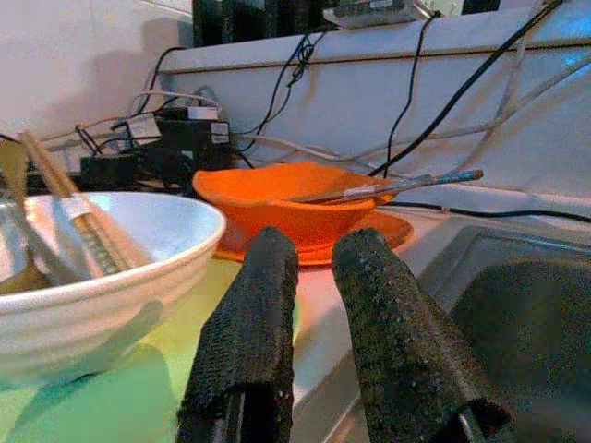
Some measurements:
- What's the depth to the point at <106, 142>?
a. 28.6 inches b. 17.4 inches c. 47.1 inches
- a.
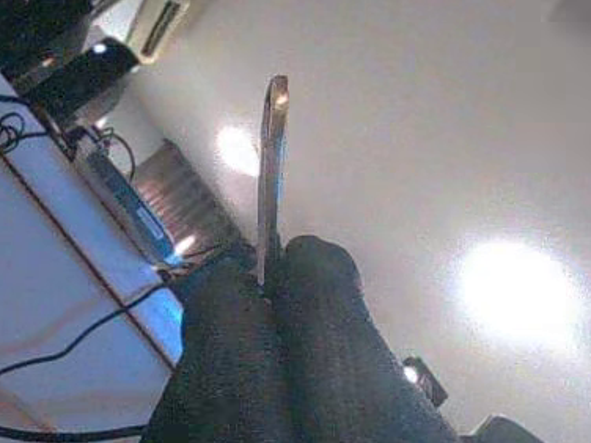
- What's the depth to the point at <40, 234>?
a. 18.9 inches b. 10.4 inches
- a.
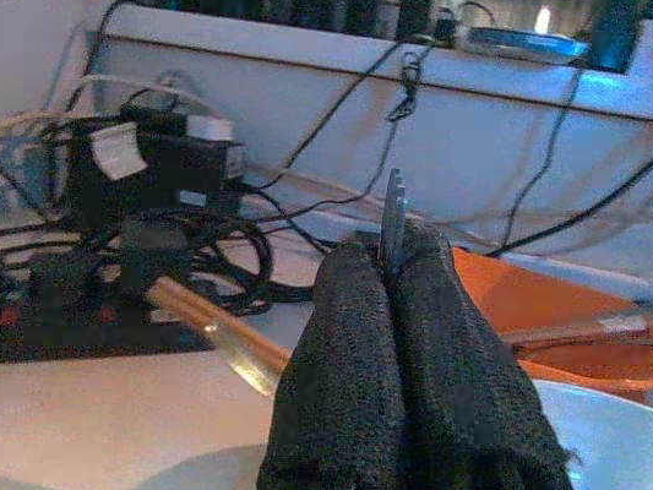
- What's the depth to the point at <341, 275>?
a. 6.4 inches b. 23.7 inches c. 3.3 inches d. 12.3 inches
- c.
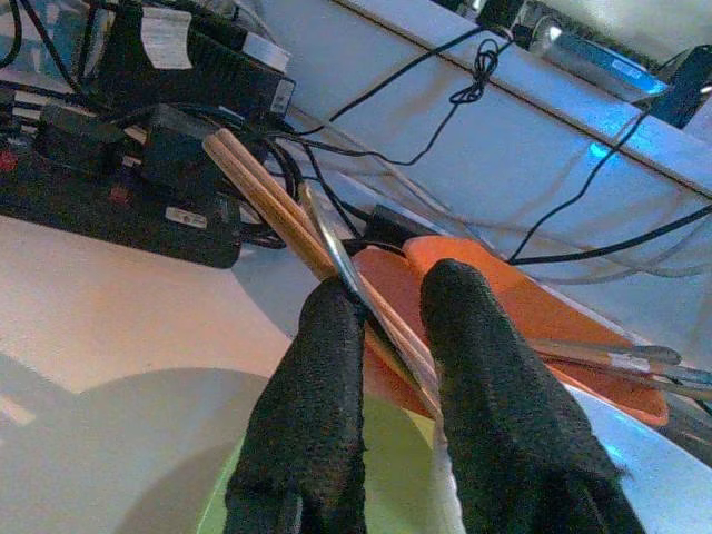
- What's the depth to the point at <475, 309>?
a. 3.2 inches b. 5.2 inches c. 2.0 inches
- a.
